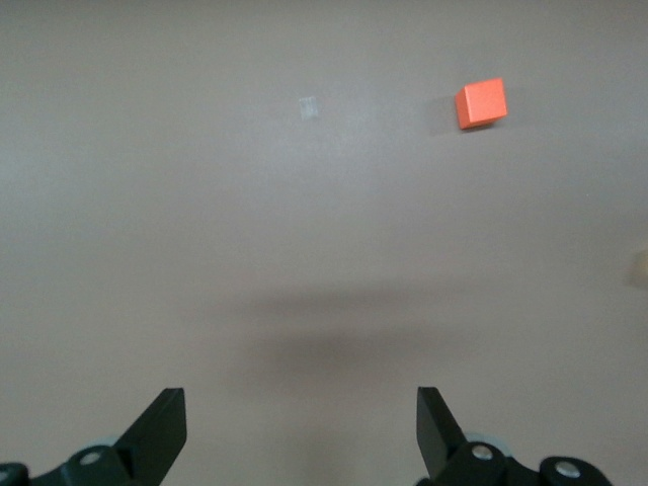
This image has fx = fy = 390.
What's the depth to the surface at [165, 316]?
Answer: Its depth is about 61.4 centimeters.
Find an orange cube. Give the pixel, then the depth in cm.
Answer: [481, 103], 51.6 centimeters
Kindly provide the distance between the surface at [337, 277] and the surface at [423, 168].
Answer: Around 20.4 centimeters.
